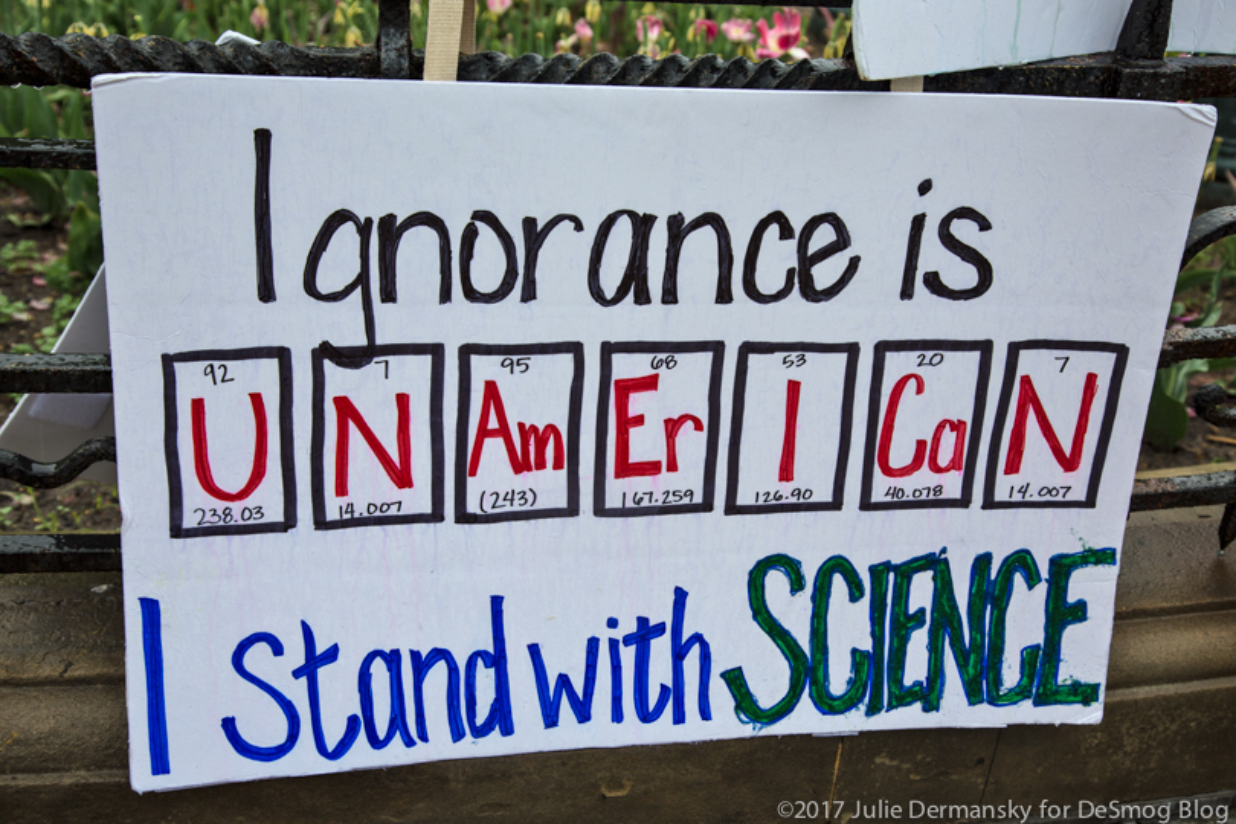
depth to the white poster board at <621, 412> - 116.6 cm
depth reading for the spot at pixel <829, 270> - 115.1 cm
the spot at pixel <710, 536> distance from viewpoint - 121.2 cm
